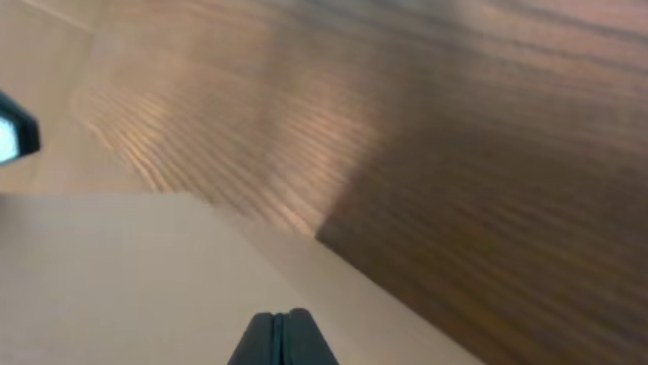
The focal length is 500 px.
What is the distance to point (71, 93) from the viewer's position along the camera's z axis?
0.833 metres

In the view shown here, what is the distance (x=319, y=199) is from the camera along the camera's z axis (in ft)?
1.138

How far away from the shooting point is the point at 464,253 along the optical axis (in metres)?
0.264

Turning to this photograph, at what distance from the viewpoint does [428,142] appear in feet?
0.975

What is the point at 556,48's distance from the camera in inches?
10.19

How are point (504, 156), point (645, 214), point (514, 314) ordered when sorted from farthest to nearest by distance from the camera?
point (504, 156), point (514, 314), point (645, 214)

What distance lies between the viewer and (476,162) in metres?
0.273

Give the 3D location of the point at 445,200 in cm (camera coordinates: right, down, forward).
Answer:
(6.6, 1.0, 28.0)

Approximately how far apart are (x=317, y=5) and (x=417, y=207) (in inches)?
8.07

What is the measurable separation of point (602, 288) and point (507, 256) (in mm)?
42

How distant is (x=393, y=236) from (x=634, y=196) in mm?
121

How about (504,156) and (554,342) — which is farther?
(504,156)

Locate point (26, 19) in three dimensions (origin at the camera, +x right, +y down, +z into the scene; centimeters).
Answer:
(-48.7, -26.8, 76.7)

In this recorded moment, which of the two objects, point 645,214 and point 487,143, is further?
point 487,143

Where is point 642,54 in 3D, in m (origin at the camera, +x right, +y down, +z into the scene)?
(0.141, -0.057, 0.230)

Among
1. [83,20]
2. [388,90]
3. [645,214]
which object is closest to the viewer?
[645,214]

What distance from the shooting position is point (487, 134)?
0.894 feet

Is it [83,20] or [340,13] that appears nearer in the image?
[340,13]

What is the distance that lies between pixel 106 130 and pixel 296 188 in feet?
1.374

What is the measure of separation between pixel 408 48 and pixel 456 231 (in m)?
0.127

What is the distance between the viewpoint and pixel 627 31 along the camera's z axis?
0.779 feet

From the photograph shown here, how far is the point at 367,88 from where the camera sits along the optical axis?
13.53 inches

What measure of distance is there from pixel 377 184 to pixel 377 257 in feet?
0.151
